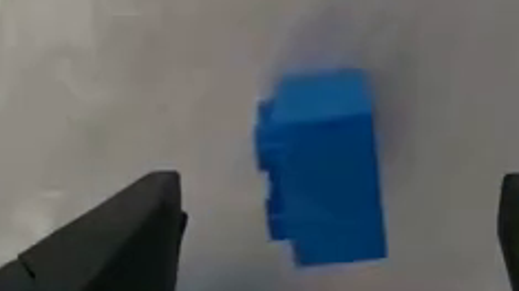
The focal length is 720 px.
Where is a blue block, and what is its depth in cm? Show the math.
Pixel: (319, 164)
Opposite edges: (267, 173), (376, 162)
Span in the image = sqrt((376 - 267)^2 + (173 - 162)^2) = 110 px
True span: about 2.2 cm
Distance = focal length * true span / span in the image = 720 * 2.2 / 110 = 14.4 cm
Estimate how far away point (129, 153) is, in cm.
17.5
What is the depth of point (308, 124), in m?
0.136
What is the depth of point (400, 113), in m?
0.170
